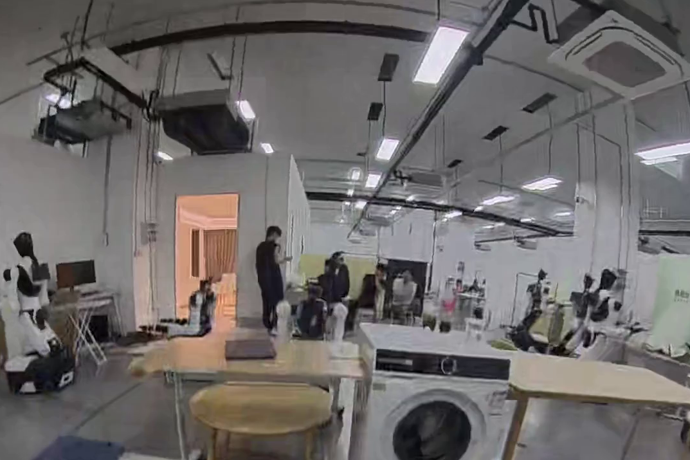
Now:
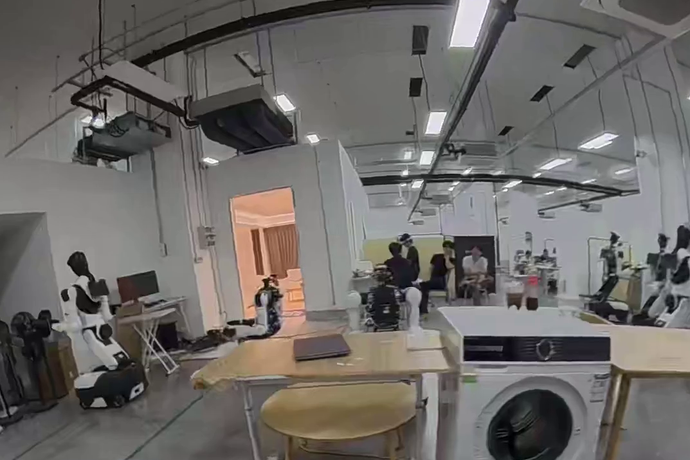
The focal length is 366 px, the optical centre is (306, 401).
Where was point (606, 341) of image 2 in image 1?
[506, 362]
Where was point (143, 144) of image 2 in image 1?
[103, 131]
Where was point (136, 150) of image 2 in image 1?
[94, 136]
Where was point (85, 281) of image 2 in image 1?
[28, 263]
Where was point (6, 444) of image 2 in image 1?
out of view
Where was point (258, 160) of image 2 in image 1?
[210, 162]
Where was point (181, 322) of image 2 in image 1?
[113, 315]
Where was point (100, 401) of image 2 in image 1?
[30, 385]
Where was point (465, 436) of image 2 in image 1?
[373, 438]
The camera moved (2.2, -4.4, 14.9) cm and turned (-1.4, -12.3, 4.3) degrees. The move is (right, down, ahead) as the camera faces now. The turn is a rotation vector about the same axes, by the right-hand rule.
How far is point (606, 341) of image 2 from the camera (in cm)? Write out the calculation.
Match in image 1: (506, 362)
Lens distortion: too large to triangulate
Estimated depth ~ 97.4 cm
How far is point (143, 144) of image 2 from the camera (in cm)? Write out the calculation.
Match in image 1: (103, 131)
Lens distortion: too large to triangulate
Estimated depth ~ 435.3 cm
